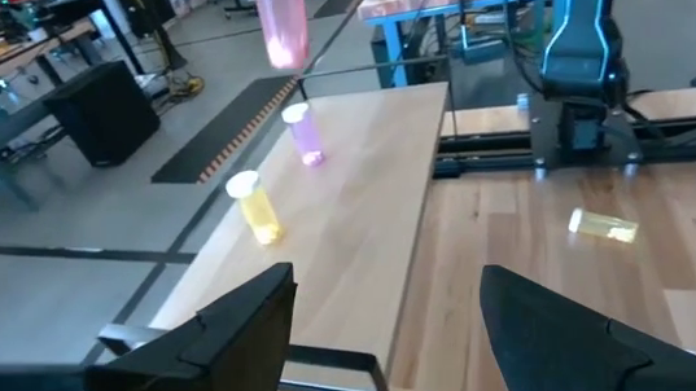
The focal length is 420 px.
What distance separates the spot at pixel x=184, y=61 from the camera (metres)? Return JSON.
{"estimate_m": 4.517}
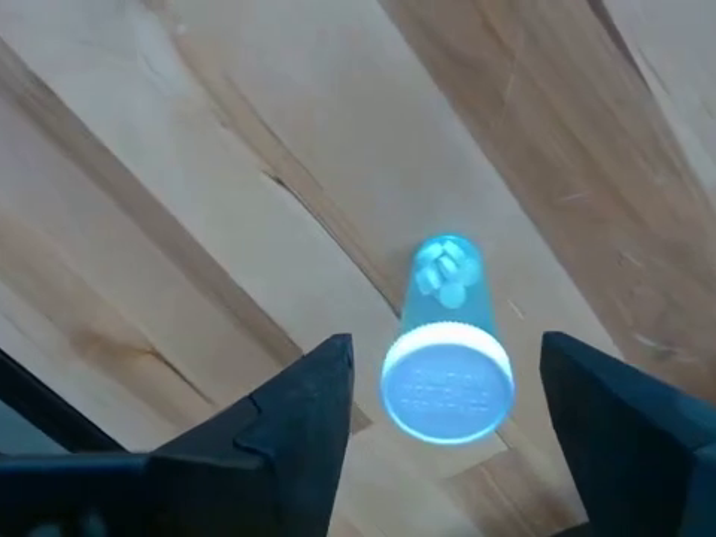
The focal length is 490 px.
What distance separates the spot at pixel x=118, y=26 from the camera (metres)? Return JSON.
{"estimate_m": 0.136}
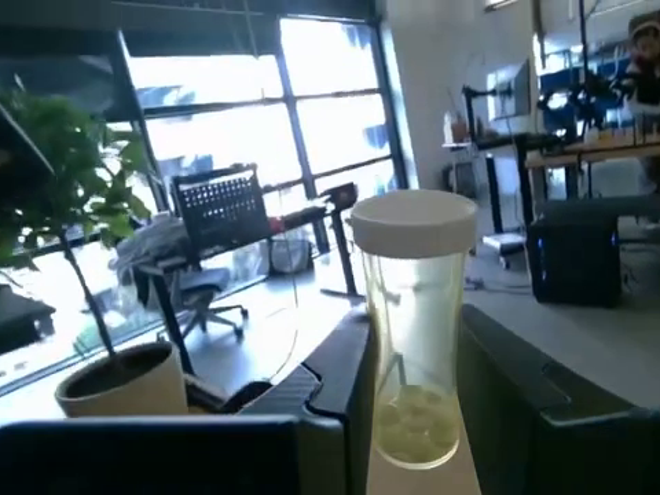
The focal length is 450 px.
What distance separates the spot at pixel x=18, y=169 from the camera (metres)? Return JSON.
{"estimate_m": 0.247}
